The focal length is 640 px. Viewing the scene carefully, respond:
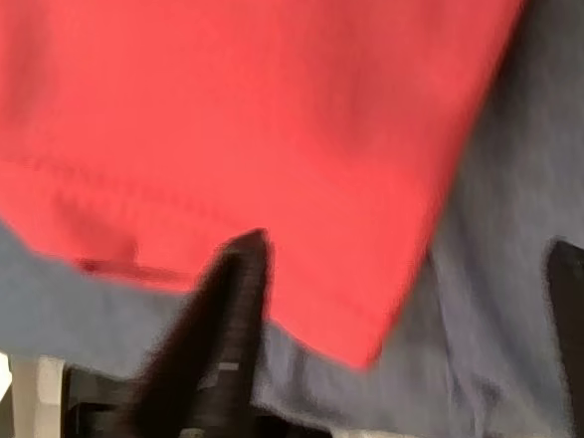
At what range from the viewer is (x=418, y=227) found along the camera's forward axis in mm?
138

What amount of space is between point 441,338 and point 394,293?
17 mm

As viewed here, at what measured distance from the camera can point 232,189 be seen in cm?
15.6

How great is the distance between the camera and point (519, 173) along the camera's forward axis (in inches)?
5.20

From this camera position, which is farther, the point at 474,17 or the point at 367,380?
the point at 367,380

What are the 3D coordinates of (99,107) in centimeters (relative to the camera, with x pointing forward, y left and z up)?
(15.7, 4.4, 2.6)

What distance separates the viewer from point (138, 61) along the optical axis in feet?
0.491

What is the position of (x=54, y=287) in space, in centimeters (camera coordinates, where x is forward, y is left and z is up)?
(18.5, 6.6, -1.9)

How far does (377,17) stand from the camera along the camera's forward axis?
127mm

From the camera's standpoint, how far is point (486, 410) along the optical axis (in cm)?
15.3

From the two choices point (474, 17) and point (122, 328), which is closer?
point (474, 17)

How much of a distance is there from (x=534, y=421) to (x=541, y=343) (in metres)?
0.024

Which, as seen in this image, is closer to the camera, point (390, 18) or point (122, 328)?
point (390, 18)

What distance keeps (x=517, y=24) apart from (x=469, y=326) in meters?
0.065

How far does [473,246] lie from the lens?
0.139m

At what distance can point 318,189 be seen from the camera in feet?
0.477

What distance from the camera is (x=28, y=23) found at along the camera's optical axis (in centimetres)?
15.1

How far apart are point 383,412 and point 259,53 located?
0.322 ft

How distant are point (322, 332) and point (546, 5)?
8.8 cm

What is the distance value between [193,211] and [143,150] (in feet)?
0.060

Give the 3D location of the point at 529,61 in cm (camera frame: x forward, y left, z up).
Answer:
(12.8, -4.8, 3.1)
